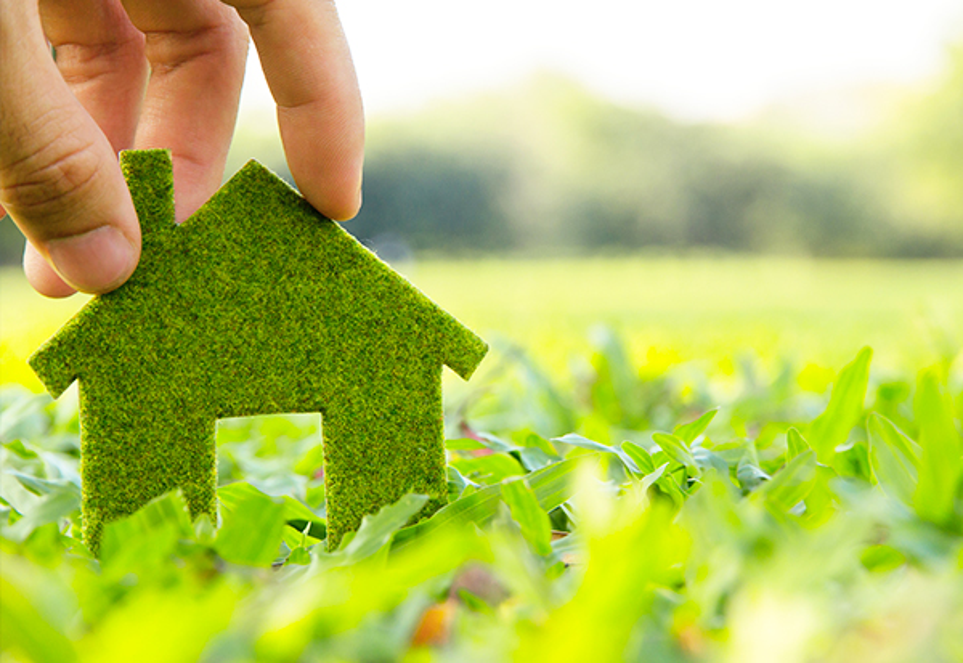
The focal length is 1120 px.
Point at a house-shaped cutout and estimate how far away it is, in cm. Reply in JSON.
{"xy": [255, 353], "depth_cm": 20.6}
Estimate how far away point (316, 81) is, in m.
0.228
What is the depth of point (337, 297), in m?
0.208
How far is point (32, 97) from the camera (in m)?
0.195
